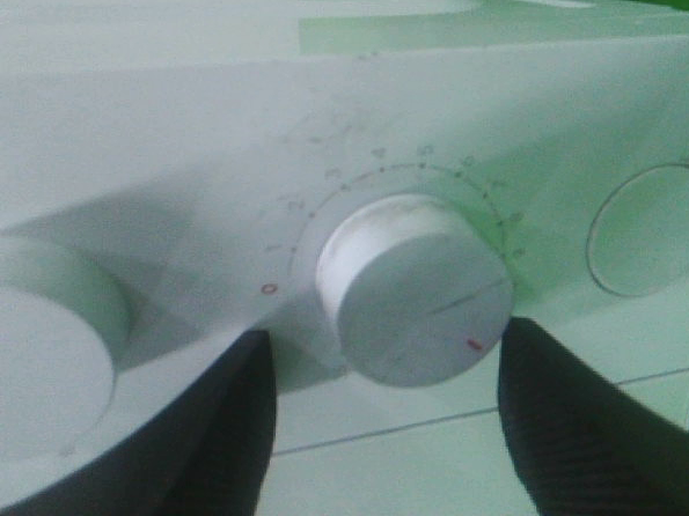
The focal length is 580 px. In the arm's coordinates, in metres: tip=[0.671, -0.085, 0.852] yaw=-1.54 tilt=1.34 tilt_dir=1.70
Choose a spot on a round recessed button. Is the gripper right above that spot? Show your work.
Round recessed button: at (654, 230)
Going straight down, the gripper lands at: (372, 368)
Offset right in the image ≈ -0.009 m, after correcting for the viewing angle (in raw pixels, the point is right of the landing spot)
Offset up in the image ≈ 0.020 m
Image right, in the arm's axes = (cos(yaw), sin(yaw)) = (cos(-1.54), sin(-1.54)) = (0.031, -1.000)
Image up, in the arm's axes = (-sin(yaw), cos(yaw)) = (1.000, 0.031)
Move = offset right * image right + offset up * image up = -0.009 * (0.031, -1.000) + 0.020 * (1.000, 0.031) = (0.020, 0.010) m
New position = tip + move = (0.671, -0.085) + (0.020, 0.010) = (0.691, -0.075) m
Distance to move = sqrt(0.020^2 + 0.010^2) = 0.022 m
Lined up (within 0.02 m)? 0.022 >= 0.02, so no
